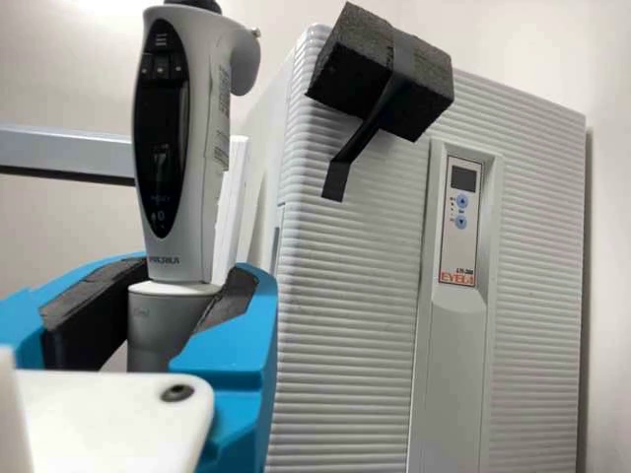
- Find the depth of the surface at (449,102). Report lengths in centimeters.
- 32.8 cm or so.
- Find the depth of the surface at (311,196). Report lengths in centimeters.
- 35.2 cm or so.
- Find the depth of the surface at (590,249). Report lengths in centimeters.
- 45.6 cm or so.
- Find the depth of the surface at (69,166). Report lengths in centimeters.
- 41.3 cm or so.
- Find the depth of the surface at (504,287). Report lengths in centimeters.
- 41.0 cm or so.
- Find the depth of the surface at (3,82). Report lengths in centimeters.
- 102.5 cm or so.
